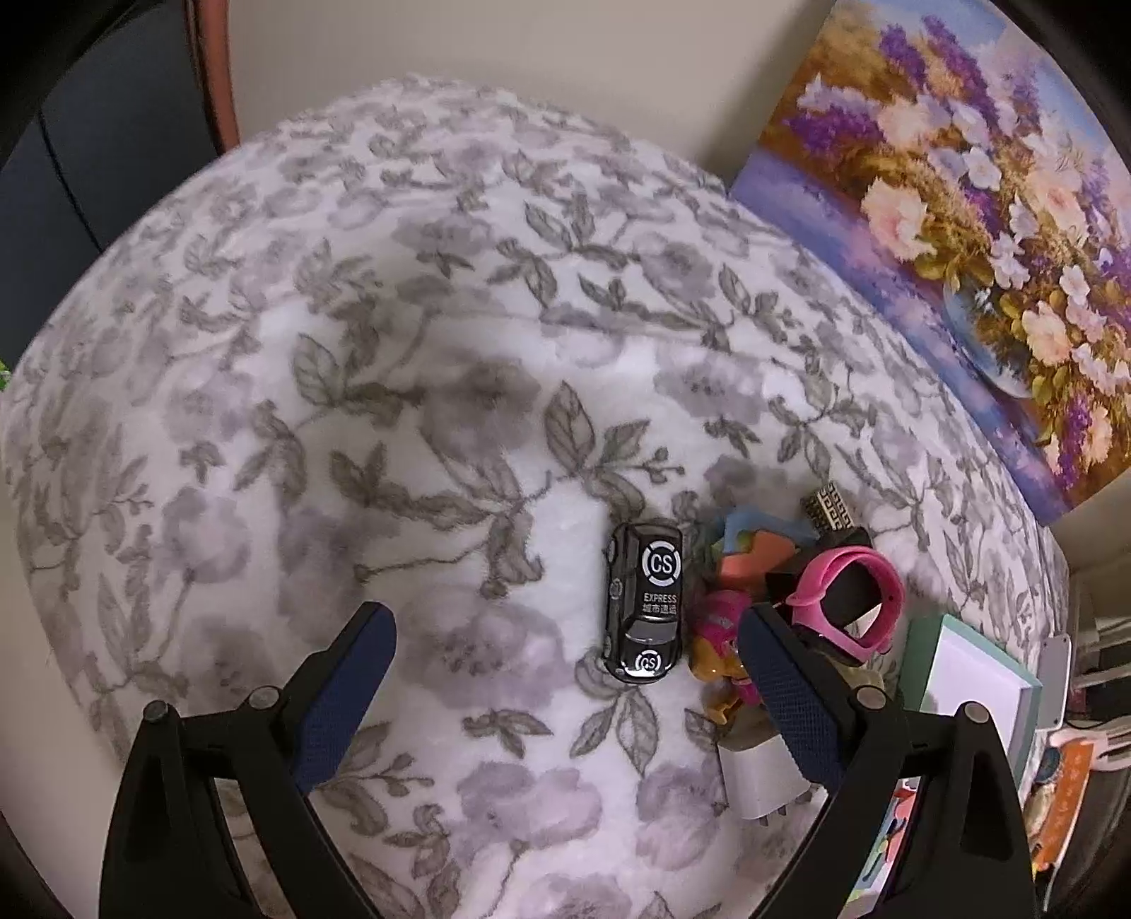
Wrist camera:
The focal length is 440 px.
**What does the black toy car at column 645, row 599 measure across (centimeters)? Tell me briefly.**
Approximately 3.3 centimeters.

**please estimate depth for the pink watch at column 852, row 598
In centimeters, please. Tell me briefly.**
It's roughly 15.8 centimeters from the lens.

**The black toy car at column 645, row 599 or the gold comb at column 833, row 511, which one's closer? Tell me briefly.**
The black toy car, it seems.

